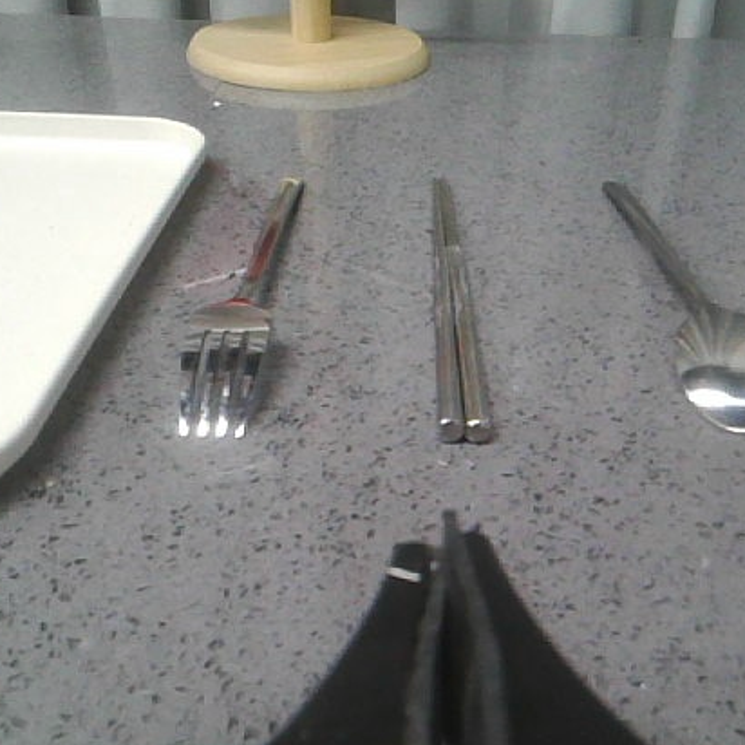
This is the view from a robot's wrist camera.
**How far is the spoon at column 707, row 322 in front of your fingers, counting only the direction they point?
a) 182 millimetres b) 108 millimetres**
a) 182 millimetres

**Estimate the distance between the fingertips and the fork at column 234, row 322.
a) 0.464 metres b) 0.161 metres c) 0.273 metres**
b) 0.161 metres

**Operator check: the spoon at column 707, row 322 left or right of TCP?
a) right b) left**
a) right

